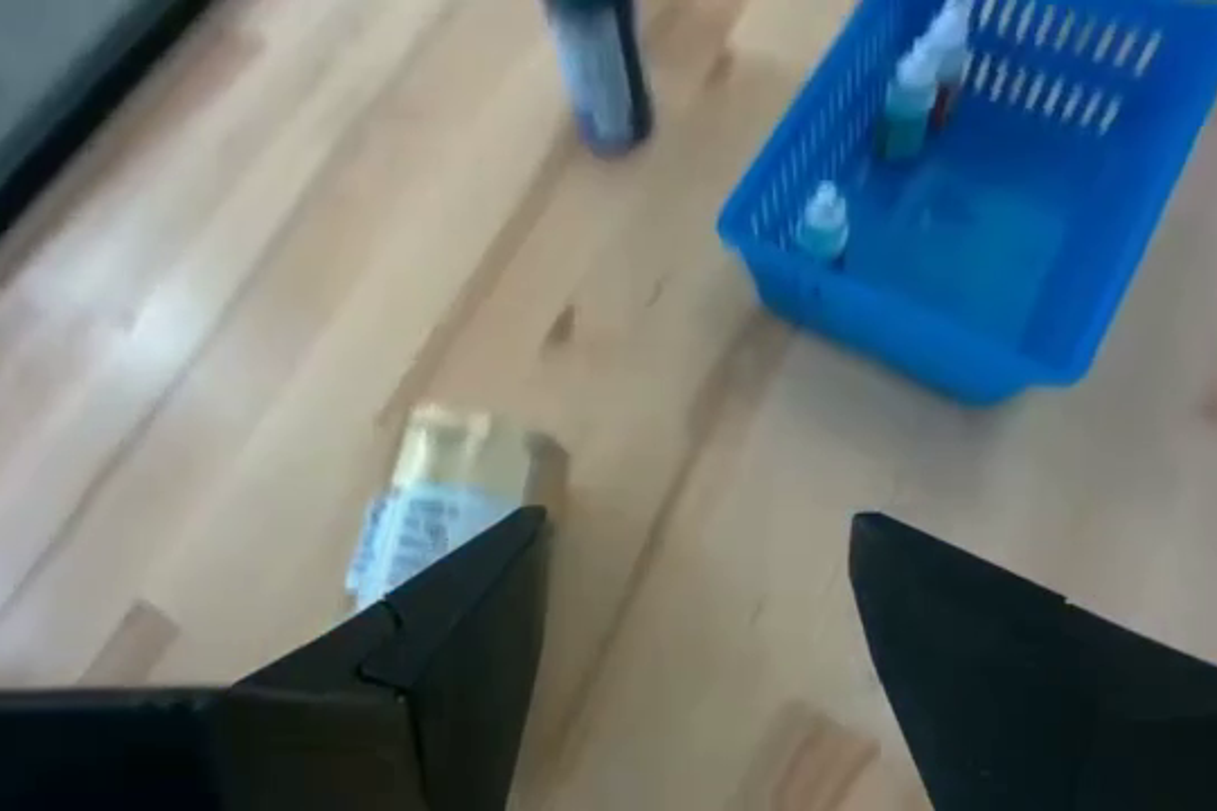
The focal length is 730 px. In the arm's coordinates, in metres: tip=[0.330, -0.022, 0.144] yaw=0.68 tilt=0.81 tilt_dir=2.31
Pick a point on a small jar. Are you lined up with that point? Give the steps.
Small jar: at (438, 501)
Where the gripper would land if it went straight down: (697, 663)
Gap right in the picture: about -0.071 m
Gap up in the picture: about 0.037 m
Picture right, in the arm's axes = (cos(yaw), sin(yaw)) = (cos(0.68), sin(0.68)) = (0.778, 0.629)
Picture up, in the arm's axes = (-sin(yaw), cos(yaw)) = (-0.629, 0.778)
Move = gap right * picture right + gap up * picture up = -0.071 * (0.778, 0.629) + 0.037 * (-0.629, 0.778) = (-0.079, -0.016) m
Target = tip + move = (0.330, -0.022) + (-0.079, -0.016) = (0.251, -0.038) m
Distance to move = sqrt((-0.079)^2 + (-0.016)^2) = 0.081 m
Lined up (within 0.02 m)? 0.081 >= 0.02, so no
